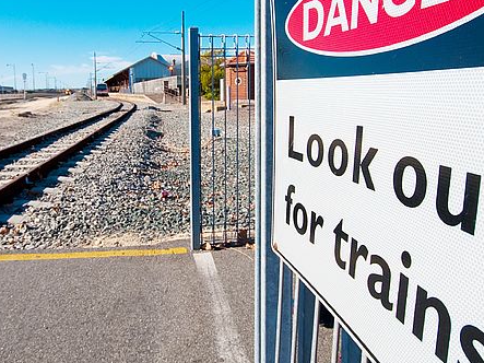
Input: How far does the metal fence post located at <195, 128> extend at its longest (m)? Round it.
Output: close to 1.2 metres
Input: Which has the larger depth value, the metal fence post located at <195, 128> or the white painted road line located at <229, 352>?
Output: The metal fence post, it's more distant.
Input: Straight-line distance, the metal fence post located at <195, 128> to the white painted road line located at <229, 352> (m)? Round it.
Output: 1.3 metres
